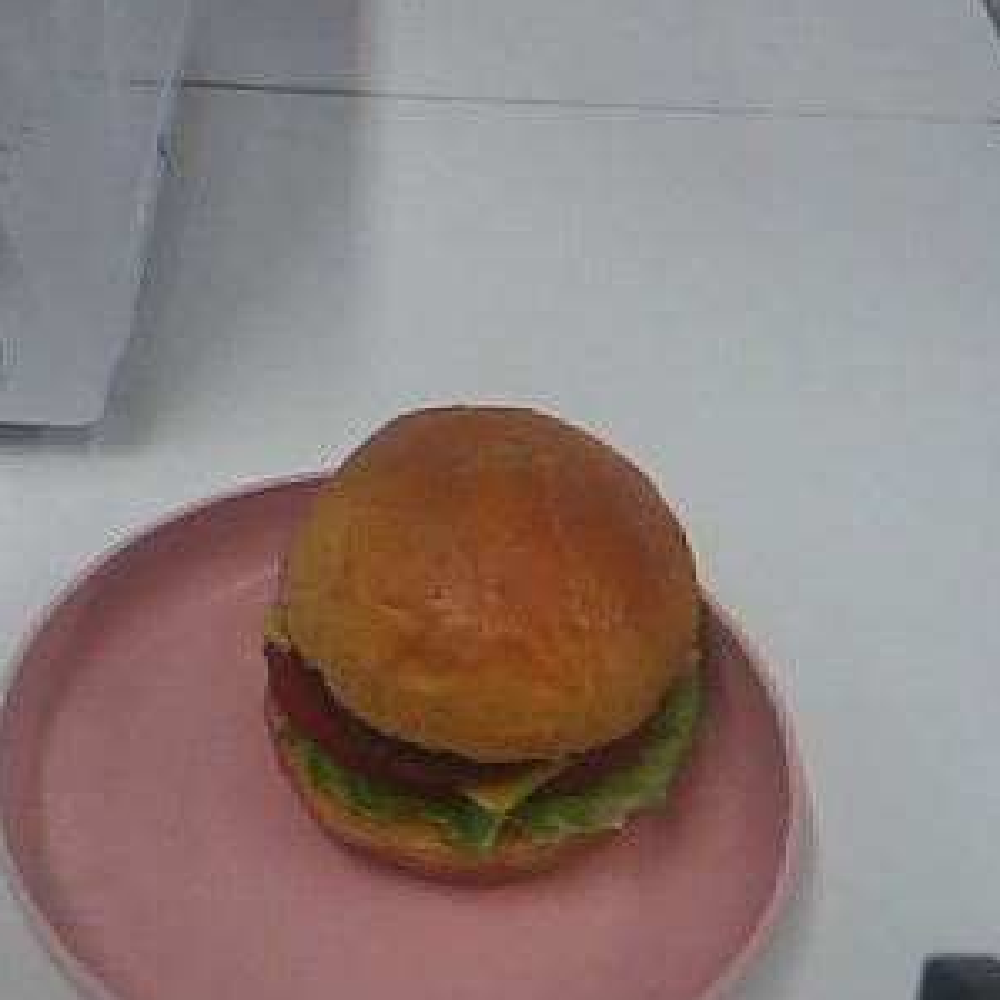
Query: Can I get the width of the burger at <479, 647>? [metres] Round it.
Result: Close to 0.11 metres.
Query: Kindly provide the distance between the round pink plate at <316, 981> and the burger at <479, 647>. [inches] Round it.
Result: Best guess: 4 inches.
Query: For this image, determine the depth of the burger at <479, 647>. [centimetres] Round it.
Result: About 37 centimetres from the camera.
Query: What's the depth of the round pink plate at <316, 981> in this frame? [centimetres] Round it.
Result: Approximately 40 centimetres.
